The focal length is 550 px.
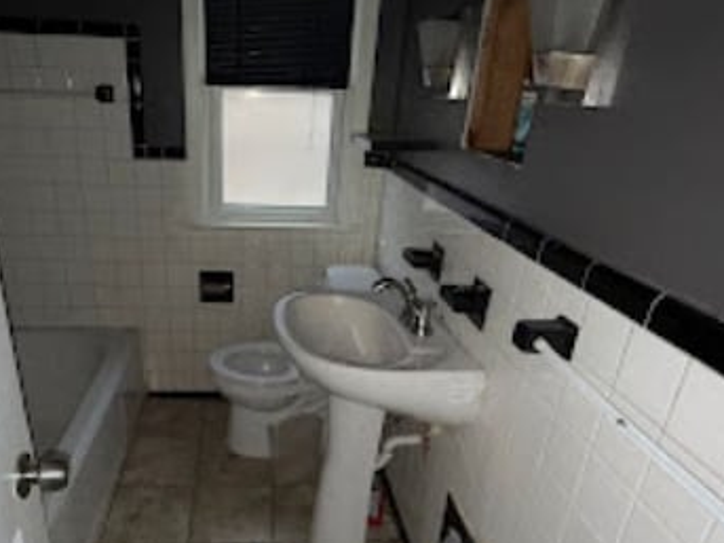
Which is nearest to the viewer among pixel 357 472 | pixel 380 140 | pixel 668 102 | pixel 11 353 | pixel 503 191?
pixel 11 353

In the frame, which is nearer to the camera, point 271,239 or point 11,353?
point 11,353

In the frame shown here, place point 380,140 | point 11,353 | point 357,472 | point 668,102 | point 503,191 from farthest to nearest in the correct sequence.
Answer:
1. point 380,140
2. point 357,472
3. point 503,191
4. point 668,102
5. point 11,353

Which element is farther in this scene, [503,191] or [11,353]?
[503,191]

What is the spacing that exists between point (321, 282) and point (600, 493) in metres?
1.50

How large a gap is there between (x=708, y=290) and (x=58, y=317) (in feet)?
7.72

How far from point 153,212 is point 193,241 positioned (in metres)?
0.20

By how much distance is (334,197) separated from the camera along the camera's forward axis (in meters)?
2.40

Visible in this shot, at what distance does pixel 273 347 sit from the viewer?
7.52ft

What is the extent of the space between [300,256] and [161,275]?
24.0 inches

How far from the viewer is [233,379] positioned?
2.02m

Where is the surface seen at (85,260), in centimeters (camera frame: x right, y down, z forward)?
(-118, -4, 224)

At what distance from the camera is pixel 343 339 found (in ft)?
5.68

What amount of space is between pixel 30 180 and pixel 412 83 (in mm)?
1511

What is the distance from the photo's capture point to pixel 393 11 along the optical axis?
219 centimetres

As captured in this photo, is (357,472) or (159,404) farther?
(159,404)

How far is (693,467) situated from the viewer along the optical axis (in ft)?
2.47

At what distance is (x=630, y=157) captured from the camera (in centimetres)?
92

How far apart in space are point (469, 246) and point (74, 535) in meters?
1.38

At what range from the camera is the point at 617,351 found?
899 mm

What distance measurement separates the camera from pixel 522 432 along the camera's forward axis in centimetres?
116

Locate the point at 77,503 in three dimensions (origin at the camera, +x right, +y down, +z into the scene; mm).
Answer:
(-849, 691, 1494)

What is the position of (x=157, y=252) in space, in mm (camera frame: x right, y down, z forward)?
(-883, -75, 2282)
